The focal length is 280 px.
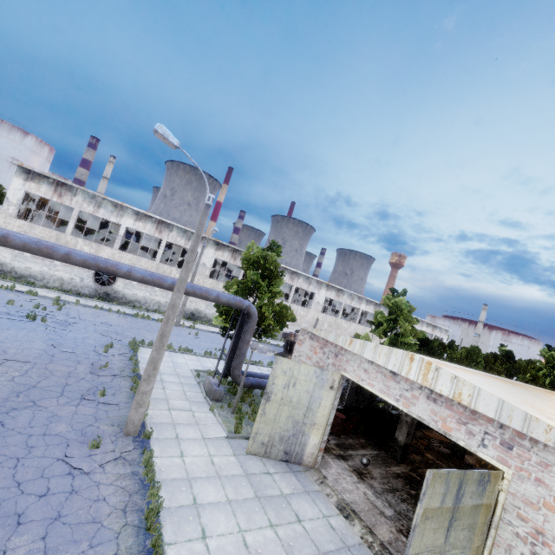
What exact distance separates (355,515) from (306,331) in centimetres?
705

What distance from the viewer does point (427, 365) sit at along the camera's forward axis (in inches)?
326

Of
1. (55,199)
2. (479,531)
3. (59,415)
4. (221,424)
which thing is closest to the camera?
(479,531)

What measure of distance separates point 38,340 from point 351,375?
16.0 metres

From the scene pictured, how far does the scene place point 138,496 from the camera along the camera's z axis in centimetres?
738

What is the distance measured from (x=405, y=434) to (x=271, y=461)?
23.8 feet

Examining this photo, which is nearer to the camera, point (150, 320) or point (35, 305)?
point (35, 305)

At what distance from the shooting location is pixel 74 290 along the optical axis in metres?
27.0

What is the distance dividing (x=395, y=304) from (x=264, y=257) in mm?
12849

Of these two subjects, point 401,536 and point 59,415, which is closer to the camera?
point 401,536

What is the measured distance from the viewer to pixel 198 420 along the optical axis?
12.0m

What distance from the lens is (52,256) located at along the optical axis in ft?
34.7

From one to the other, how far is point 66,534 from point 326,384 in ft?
27.4

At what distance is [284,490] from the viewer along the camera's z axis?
9.40m

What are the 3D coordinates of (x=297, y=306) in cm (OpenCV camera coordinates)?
(279, 416, 3972)

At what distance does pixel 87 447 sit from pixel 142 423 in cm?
217

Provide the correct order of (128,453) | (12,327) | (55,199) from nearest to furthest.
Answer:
(128,453)
(12,327)
(55,199)

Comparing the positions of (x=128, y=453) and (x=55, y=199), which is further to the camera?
(x=55, y=199)

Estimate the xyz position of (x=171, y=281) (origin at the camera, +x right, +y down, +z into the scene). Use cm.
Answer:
(-488, 18, 1275)

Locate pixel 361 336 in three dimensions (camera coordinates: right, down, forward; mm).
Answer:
(7624, 5412, 25281)

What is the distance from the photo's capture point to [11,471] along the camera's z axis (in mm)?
6938

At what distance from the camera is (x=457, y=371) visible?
832 centimetres

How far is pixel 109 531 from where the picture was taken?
247 inches
